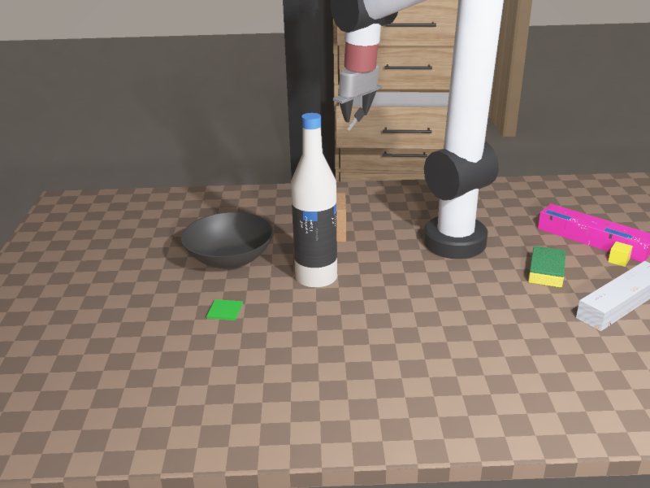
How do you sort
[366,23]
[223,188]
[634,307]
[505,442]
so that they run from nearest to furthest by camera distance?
[505,442] → [634,307] → [366,23] → [223,188]

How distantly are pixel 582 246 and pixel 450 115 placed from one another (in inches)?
14.89

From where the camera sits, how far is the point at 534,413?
3.123ft

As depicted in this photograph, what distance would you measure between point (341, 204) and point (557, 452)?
2.064 feet

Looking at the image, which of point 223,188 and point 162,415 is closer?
point 162,415

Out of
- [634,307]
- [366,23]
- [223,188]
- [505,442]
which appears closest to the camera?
[505,442]

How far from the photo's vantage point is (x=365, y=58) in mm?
1383

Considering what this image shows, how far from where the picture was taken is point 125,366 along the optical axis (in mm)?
1055

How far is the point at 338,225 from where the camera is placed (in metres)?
1.344

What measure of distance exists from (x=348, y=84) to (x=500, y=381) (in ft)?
2.233

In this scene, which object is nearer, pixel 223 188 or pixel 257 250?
pixel 257 250

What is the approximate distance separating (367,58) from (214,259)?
0.507m

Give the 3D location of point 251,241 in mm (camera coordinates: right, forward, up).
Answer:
(-142, 1350, 5)

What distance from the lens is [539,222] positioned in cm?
138.3

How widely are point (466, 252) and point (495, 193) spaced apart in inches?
11.70

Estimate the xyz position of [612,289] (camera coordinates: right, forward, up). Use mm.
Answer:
(469, 1141, -74)

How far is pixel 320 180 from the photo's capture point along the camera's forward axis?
1135 millimetres

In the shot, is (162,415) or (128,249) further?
(128,249)

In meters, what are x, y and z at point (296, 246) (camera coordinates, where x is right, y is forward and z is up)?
(-0.048, 1.205, -0.004)

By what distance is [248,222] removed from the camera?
4.473 feet

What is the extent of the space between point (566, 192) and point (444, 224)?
1.280 feet

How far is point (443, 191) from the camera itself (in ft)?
4.112

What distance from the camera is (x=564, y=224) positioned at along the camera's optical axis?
1.349 metres
